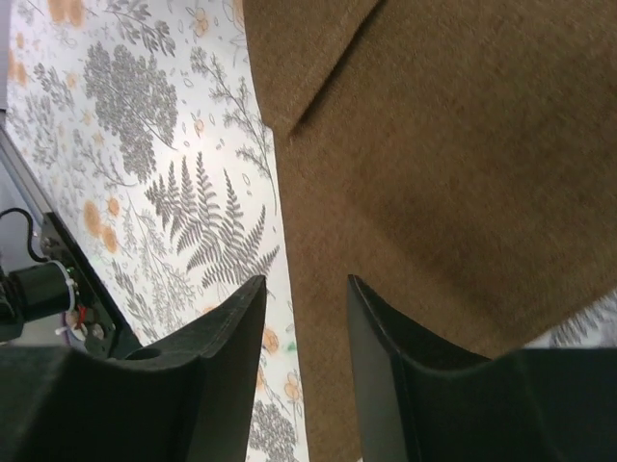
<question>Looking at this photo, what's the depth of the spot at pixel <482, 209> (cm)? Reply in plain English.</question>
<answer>In this image, the depth of the spot at pixel <482, 209> is roughly 16.4 centimeters.</answer>
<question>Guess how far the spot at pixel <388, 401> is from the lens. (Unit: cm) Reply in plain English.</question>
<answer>The spot at pixel <388, 401> is at a depth of 6.9 centimeters.</answer>
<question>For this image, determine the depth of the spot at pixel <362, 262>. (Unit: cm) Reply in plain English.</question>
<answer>The distance between the lens and the spot at pixel <362, 262> is 20.5 centimeters.</answer>
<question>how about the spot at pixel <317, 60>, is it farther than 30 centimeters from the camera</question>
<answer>No</answer>
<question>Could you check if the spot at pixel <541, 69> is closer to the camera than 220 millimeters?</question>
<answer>Yes</answer>
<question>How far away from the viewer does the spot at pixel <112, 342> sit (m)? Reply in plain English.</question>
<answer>The camera sees the spot at pixel <112, 342> at a depth of 0.422 meters.</answer>
